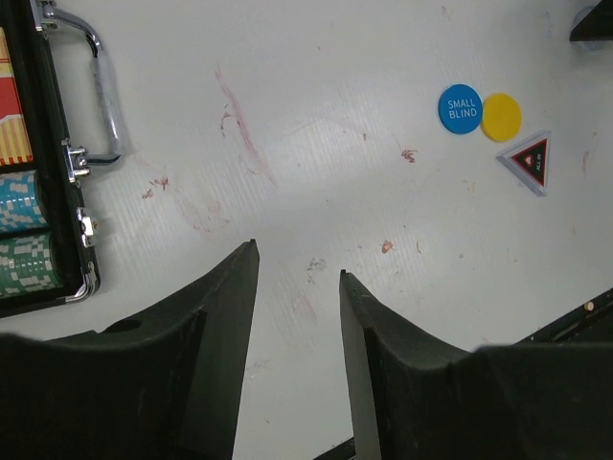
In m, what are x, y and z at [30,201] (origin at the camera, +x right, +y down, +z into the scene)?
(-0.181, -0.021, 0.241)

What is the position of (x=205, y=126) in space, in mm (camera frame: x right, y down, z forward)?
(-87, -90, 315)

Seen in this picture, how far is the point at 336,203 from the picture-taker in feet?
1.141

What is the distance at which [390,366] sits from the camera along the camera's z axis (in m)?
0.066

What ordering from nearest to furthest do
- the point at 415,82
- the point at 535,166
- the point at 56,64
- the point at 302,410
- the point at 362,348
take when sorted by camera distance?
the point at 362,348
the point at 56,64
the point at 302,410
the point at 415,82
the point at 535,166

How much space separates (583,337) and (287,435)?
1.177 feet

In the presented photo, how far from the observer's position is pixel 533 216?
1.346 feet

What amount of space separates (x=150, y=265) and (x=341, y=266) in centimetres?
16.6

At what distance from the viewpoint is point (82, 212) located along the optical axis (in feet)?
0.862

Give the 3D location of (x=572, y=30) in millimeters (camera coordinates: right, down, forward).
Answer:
(297, -231, 420)

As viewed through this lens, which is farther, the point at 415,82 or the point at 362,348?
the point at 415,82

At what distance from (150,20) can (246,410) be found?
1.110ft

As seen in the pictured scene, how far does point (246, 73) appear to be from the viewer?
0.323 metres

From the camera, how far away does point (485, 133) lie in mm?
391

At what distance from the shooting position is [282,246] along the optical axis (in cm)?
33.5

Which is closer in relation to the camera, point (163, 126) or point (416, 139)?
point (163, 126)

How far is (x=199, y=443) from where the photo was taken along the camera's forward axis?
0.082 metres

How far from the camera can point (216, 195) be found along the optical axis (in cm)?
31.8

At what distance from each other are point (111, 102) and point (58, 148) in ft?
0.195

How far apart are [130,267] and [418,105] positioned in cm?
30.2

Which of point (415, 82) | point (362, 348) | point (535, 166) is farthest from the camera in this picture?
point (535, 166)

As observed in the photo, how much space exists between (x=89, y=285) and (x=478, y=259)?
0.358 meters
